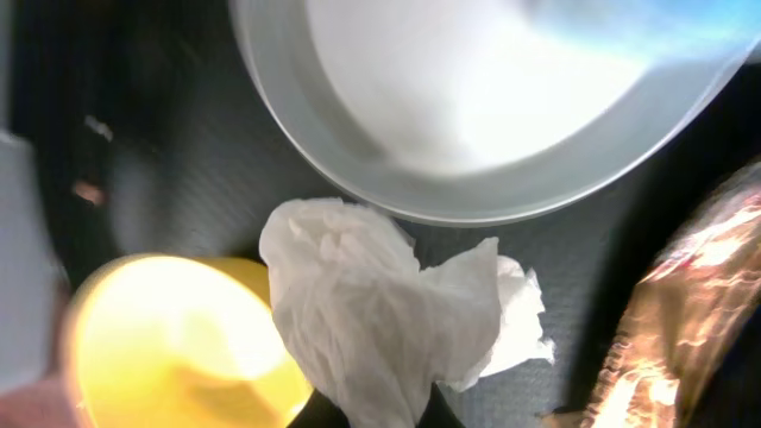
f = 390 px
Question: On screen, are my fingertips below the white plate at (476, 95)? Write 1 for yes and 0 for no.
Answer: 1

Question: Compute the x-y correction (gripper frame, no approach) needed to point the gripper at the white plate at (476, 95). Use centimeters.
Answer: 4.3 cm right / 4.8 cm up

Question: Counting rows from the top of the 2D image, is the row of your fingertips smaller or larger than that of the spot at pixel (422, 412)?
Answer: smaller

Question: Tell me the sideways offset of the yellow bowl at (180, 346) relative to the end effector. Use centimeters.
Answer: 10.9 cm left

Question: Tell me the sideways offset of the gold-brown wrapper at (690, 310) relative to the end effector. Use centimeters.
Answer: 11.7 cm right

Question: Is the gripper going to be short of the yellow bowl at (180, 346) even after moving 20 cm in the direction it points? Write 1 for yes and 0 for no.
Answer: 0

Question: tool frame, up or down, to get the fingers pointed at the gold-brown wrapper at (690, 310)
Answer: down

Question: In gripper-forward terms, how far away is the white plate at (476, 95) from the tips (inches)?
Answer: around 4.0 in

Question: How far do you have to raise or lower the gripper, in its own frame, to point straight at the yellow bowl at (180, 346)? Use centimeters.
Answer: 8.3 cm down

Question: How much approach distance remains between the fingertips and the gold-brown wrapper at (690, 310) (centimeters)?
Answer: around 4.4 cm

